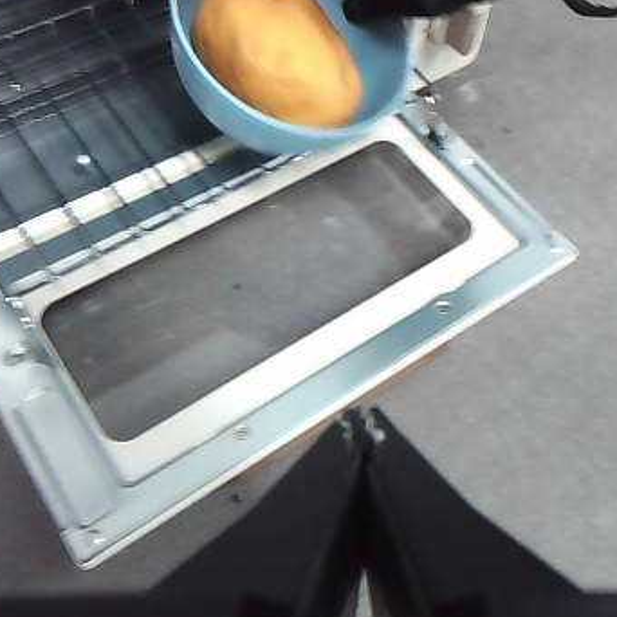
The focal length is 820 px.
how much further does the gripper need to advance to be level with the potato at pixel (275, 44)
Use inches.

About 12.1 in.

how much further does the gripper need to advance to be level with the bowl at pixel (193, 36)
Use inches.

About 12.7 in.

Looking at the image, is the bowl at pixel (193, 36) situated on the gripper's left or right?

Left.

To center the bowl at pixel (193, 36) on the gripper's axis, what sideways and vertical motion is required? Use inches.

Left 3.4 in, up 1.4 in.

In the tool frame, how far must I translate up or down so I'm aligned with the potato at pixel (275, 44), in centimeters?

Up 3.4 cm.

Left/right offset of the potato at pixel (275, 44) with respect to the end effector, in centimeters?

Left 4.3 cm.

